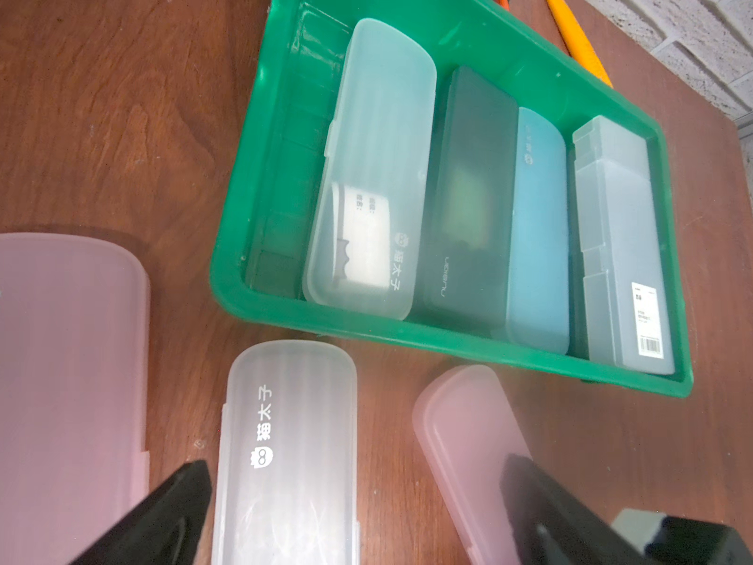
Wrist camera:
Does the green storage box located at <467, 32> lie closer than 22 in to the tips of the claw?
Yes
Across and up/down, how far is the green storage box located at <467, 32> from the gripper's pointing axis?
Right by 3.3 in, up by 5.7 in
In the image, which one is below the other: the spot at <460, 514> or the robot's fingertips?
The spot at <460, 514>
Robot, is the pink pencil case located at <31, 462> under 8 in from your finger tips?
Yes
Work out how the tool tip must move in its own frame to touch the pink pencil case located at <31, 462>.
Left by 5.4 in, down by 1.2 in, forward by 1.0 in
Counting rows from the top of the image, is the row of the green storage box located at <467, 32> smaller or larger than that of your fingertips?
Smaller
